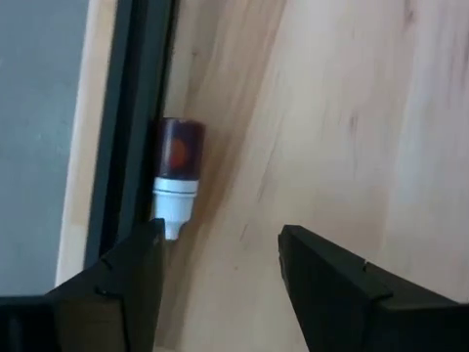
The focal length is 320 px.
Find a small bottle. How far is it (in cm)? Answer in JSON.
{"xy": [182, 132], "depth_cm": 12.3}
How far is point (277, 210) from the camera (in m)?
0.132
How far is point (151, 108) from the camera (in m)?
0.126
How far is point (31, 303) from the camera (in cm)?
3.5
